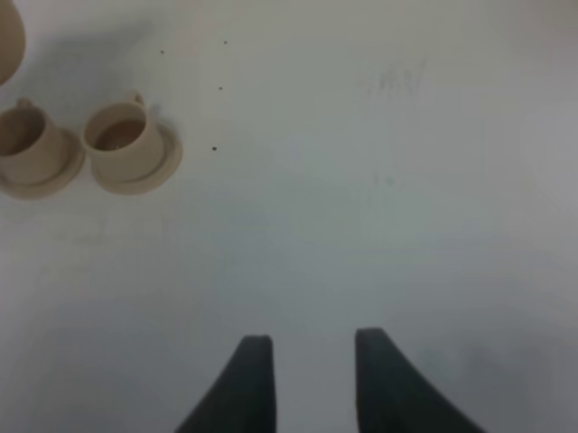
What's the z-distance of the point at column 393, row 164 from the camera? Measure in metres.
0.44 metres
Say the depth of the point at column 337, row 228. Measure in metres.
0.41 metres
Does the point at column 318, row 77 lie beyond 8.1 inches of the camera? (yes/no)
yes
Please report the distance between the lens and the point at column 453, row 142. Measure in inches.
17 inches
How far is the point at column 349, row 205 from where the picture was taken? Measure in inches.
16 inches
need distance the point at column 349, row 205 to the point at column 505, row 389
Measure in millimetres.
186 millimetres
